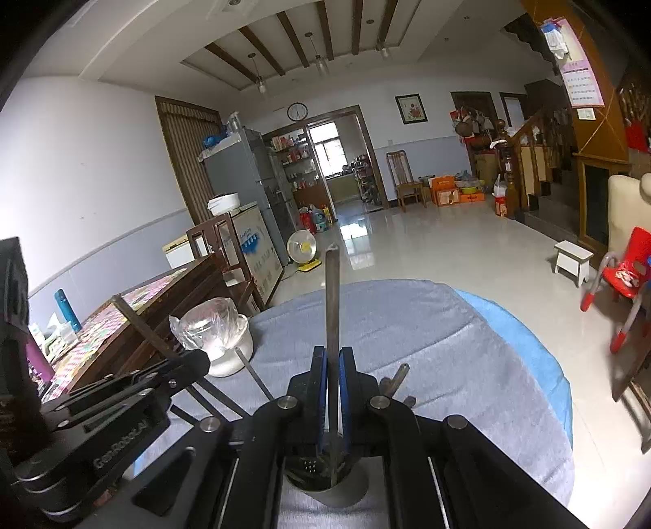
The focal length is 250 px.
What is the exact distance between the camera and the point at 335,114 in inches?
141.50

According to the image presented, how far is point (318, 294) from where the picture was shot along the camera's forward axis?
2.535ft

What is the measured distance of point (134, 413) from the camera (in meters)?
0.06

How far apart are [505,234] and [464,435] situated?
2721 mm

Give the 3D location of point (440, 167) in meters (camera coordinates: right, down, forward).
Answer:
(2.015, -2.160, 3.826)

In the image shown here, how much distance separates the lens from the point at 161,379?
0.338 feet

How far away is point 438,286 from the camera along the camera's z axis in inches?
23.51

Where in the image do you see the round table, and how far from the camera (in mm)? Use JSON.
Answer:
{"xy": [529, 334], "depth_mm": 351}

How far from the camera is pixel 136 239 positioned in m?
1.46

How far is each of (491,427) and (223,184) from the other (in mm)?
3081

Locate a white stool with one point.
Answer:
(572,261)

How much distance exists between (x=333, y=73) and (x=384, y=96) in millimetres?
990

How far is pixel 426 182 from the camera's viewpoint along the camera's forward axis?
12.506 ft

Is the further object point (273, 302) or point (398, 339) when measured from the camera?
point (273, 302)

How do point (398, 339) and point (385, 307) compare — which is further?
point (385, 307)

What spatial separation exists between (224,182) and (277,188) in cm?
78.5

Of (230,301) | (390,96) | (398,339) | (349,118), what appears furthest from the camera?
(349,118)

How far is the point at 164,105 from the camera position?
1.76 meters

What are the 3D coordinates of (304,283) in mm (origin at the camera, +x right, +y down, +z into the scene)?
(-241, -35, 2431)

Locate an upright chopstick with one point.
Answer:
(333,305)
